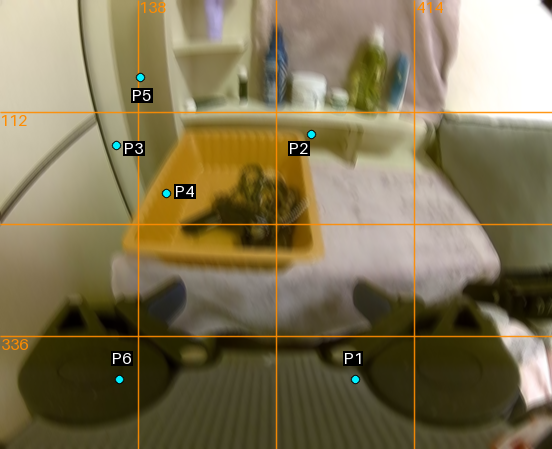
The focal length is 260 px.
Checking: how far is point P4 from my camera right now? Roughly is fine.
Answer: ~13 inches
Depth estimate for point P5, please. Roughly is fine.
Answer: ~17 inches
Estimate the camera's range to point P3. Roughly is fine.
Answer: ~20 inches
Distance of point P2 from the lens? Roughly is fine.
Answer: ~21 inches
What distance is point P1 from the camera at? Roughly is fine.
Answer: ~2 inches
